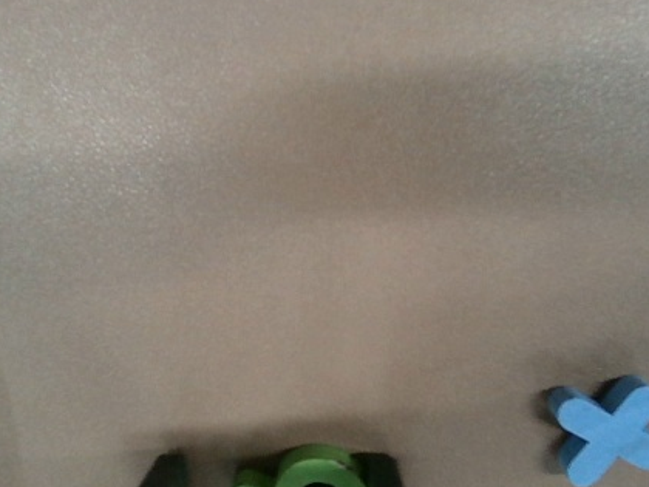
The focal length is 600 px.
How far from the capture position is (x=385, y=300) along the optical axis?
0.471 feet

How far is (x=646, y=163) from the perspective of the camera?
0.450 ft

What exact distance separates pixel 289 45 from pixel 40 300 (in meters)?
0.086

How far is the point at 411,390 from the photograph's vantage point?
148 mm

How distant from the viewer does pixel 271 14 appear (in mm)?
133

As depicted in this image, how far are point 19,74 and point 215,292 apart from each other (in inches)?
2.62

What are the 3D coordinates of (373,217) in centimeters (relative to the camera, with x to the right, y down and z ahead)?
(1.1, -0.6, 14.0)

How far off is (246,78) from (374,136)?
0.103 ft

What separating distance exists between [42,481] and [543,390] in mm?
133

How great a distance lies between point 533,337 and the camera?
145 mm

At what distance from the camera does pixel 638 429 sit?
0.459 feet

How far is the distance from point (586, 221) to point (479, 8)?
0.053 m

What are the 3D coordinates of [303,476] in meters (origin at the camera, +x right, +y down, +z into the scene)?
(-0.005, 0.057, 0.144)

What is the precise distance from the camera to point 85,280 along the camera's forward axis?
0.144m

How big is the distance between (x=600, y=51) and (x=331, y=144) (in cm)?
6.2

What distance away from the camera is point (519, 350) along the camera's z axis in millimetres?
145

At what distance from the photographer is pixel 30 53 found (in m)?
0.136

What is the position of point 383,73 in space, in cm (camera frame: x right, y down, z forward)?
(1.3, -3.7, 13.5)
